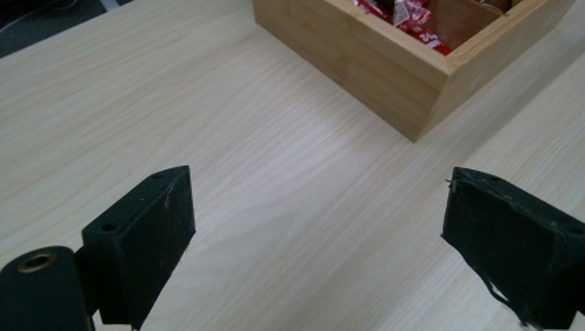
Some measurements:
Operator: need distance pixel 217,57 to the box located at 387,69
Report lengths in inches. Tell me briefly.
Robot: ~7.2 inches
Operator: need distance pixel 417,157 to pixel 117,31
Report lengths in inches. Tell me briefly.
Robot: ~14.3 inches
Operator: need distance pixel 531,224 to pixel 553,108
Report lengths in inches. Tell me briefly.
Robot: ~10.8 inches
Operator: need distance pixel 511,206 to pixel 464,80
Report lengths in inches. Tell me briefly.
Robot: ~7.1 inches
